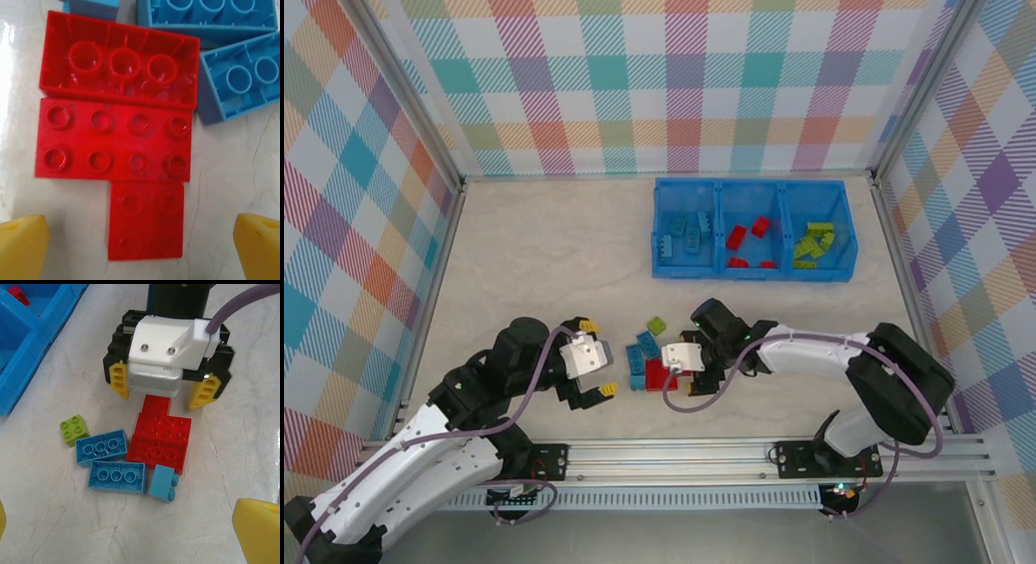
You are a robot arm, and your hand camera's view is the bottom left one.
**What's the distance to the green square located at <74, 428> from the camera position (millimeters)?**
298

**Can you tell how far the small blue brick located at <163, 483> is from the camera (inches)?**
9.1

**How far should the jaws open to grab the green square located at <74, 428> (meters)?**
0.033

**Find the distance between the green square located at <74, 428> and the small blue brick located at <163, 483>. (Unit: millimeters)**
134

